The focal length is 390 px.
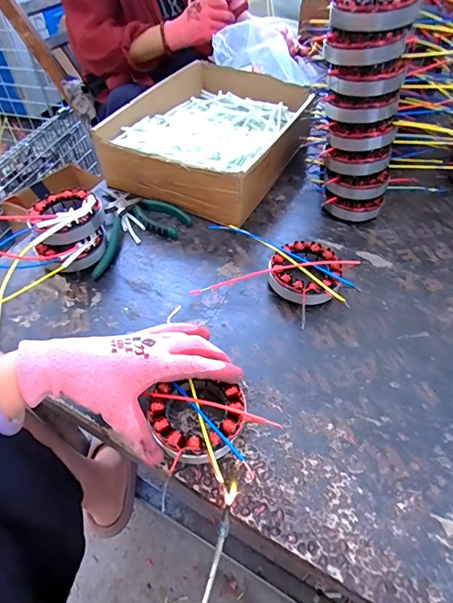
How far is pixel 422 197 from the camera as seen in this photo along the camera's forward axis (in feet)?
1.987

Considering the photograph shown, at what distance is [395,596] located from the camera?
0.916 feet

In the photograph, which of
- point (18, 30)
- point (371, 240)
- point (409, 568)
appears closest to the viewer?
point (409, 568)

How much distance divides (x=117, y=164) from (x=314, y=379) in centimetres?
40.5

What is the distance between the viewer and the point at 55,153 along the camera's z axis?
1.217 meters

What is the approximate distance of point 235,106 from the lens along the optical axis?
709 millimetres

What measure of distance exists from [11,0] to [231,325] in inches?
39.29

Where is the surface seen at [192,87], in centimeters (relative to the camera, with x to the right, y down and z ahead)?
(-6.1, -38.3, 69.1)

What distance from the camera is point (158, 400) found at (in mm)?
350

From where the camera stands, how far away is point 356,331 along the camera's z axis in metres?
0.437

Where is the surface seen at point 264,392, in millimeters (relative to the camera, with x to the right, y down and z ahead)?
(38, 92, 387)

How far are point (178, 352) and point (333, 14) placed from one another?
0.386 meters

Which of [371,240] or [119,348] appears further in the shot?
[371,240]

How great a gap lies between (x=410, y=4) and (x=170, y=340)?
409mm

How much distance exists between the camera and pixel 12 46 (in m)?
1.172

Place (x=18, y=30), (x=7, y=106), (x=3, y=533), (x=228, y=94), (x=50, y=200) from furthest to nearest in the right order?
(x=7, y=106)
(x=18, y=30)
(x=228, y=94)
(x=50, y=200)
(x=3, y=533)

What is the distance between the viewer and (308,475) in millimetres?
335

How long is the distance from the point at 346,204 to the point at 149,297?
0.304 metres

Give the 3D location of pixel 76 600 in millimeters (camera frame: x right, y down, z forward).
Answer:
(-280, 557, 719)

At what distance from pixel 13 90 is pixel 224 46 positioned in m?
0.922

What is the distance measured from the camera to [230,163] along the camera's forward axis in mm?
530

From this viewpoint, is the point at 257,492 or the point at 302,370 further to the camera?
the point at 302,370

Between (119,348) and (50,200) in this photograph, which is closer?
(119,348)
